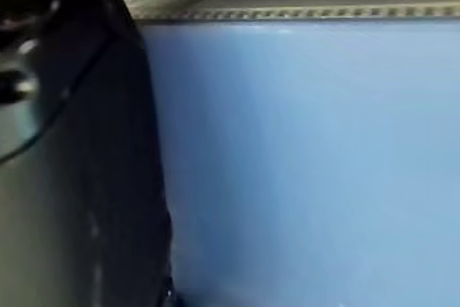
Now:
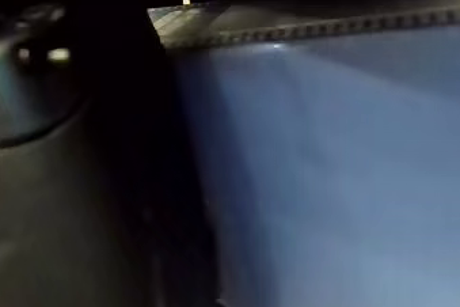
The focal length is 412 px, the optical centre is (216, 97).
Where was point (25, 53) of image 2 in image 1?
on the gripper
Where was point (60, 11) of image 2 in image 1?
on the gripper
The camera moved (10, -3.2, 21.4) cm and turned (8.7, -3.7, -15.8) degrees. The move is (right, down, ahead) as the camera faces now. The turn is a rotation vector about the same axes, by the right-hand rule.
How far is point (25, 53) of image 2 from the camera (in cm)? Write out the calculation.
Same point in image 1: it moves with the camera, so can't triangulate
Depth by eye ≈ 4.7 cm
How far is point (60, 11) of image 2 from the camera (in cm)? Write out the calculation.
Same point in image 1: it moves with the camera, so can't triangulate
Depth by eye ≈ 4.8 cm
